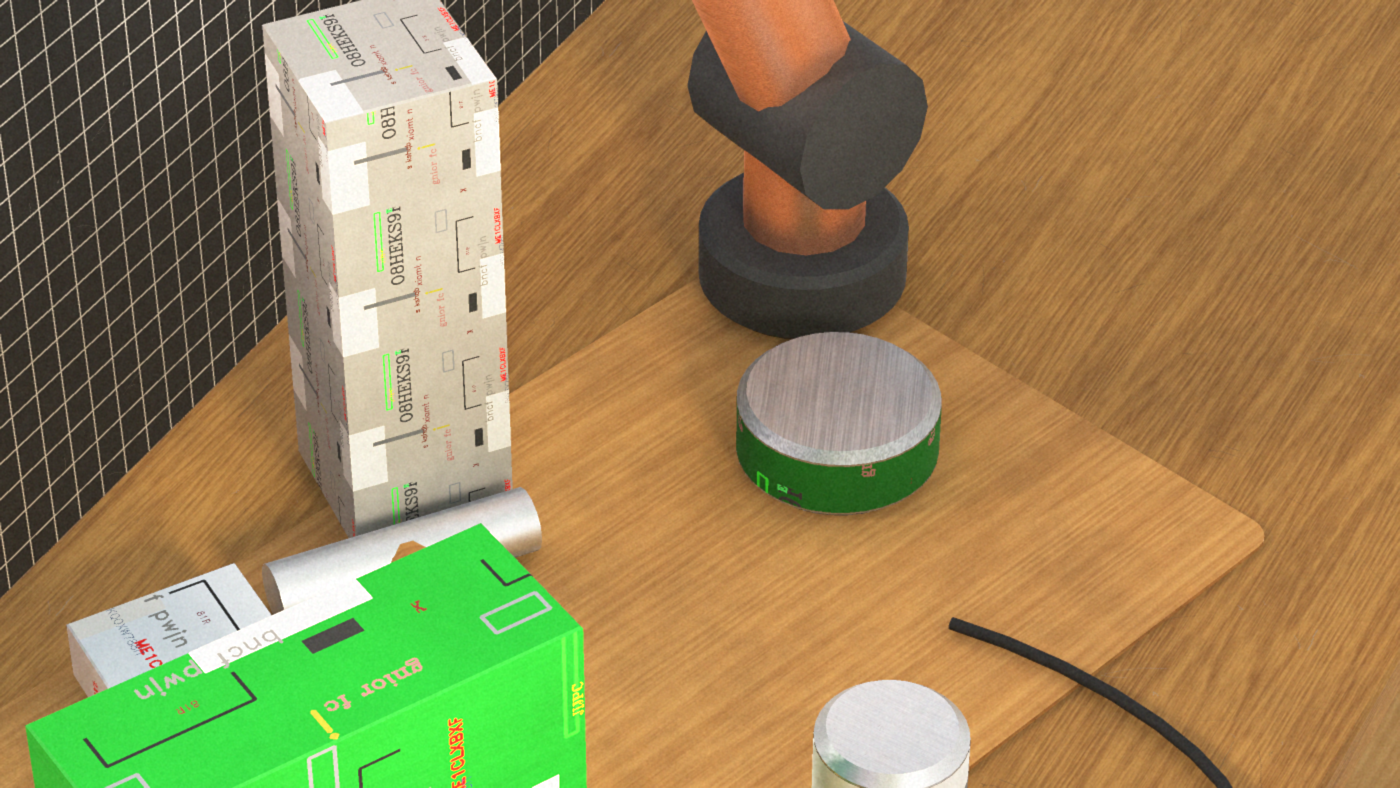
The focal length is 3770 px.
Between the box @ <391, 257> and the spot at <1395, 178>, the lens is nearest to the box @ <391, 257>.
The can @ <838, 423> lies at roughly 1.55m from the camera.
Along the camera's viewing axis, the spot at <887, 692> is 1.29m out.
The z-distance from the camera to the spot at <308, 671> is 1.16m.
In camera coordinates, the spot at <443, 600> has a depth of 1.18m.
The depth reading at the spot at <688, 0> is 1.85m.
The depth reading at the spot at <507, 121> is 1.77m.
